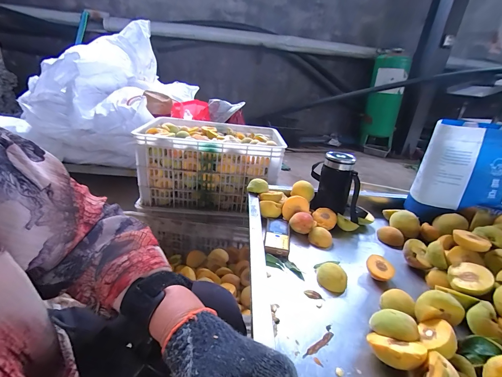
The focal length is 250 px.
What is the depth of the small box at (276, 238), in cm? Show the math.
Edges: (276, 218), (276, 255)
Actual span ≈ 8.4 cm
Apparent span = 255 − 218 = 37 px
Depth = focal length × actual span / apparent span = 250 × 8.4 / 37 = 56.8 cm
